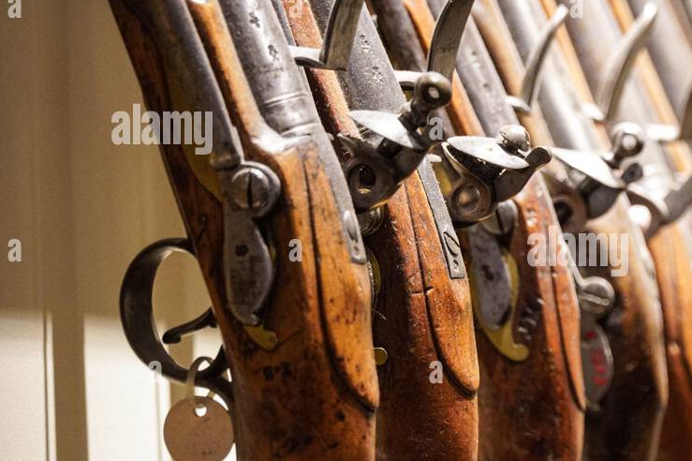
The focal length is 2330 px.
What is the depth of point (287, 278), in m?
1.007
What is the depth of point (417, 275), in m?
1.073
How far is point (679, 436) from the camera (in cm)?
132.5
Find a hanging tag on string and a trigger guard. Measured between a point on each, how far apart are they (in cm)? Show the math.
Hanging tag on string: at (198, 427), depth: about 107.4 cm
Trigger guard: at (147, 320), depth: about 106.3 cm
Difference in the image plane: about 5.4 cm
Depth difference = 107.4 - 106.3 = 1.1 cm
Total distance = sqrt(difference in the image plane^2 + depth difference^2) = sqrt(5.4^2 + 1.1^2) = 5.5 cm
